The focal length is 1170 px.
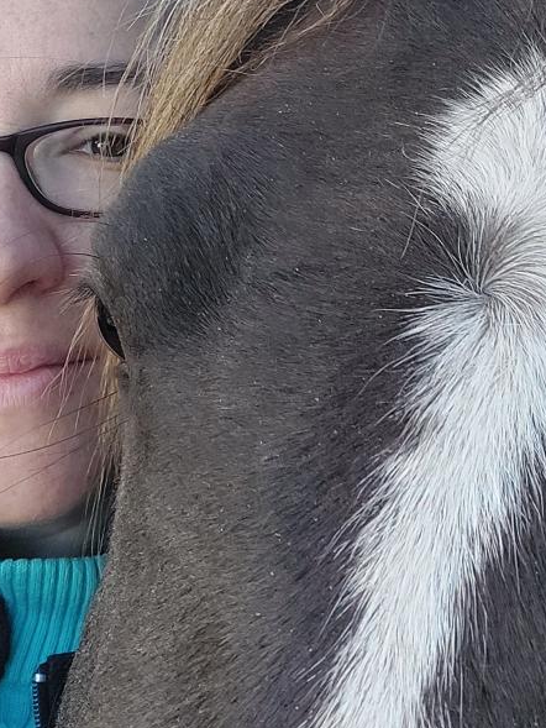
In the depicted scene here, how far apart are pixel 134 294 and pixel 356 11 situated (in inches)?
16.0

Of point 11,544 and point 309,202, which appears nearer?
point 309,202

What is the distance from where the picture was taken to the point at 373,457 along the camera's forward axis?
0.95 m

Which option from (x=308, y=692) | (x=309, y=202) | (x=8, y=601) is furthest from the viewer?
(x=8, y=601)

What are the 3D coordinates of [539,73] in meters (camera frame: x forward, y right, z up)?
(1.07, 0.25, 0.27)

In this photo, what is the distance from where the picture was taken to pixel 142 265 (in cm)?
110

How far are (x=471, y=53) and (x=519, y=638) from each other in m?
0.54

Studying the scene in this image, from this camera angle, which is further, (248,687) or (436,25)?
(436,25)

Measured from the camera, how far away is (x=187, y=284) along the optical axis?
42.8 inches

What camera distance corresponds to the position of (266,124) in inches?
44.6

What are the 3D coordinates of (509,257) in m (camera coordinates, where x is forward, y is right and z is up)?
(1.00, 0.20, 0.09)

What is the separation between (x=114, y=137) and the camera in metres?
1.51

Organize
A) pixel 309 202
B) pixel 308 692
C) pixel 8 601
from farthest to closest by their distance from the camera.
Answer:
pixel 8 601 > pixel 309 202 > pixel 308 692

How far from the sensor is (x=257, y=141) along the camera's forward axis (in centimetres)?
111

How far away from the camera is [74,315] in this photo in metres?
1.47

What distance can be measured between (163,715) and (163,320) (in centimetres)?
34

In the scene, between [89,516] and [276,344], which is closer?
[276,344]

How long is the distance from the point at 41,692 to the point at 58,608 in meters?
0.12

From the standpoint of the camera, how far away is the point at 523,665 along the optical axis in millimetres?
903

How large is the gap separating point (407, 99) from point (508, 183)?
0.47ft

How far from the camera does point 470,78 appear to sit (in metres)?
1.10

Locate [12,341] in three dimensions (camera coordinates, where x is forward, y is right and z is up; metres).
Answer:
(1.43, -0.32, 0.03)

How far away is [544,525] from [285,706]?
234 mm
